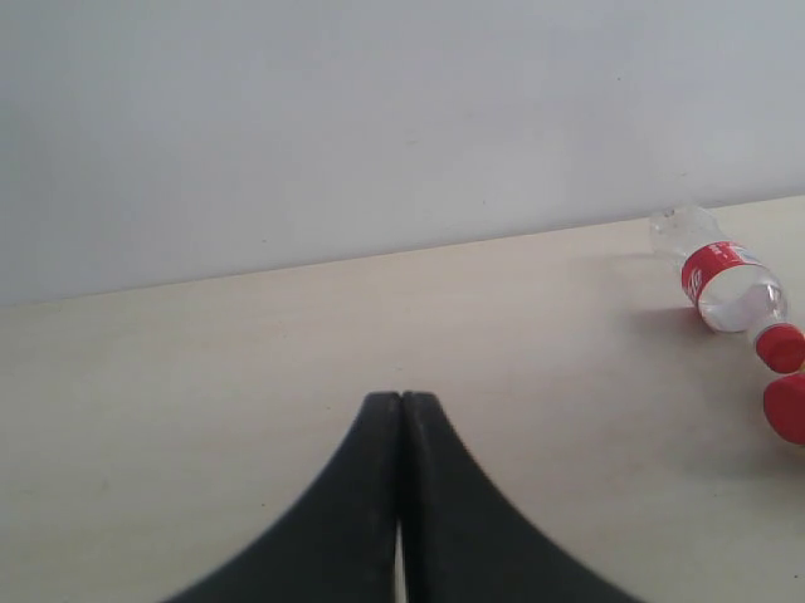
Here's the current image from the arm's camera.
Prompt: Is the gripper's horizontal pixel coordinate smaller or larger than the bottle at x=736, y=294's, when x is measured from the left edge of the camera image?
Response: smaller

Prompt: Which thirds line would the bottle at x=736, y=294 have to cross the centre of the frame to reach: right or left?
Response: left

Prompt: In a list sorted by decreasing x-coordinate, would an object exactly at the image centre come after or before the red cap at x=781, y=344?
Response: after

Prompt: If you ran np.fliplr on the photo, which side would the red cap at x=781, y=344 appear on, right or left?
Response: left

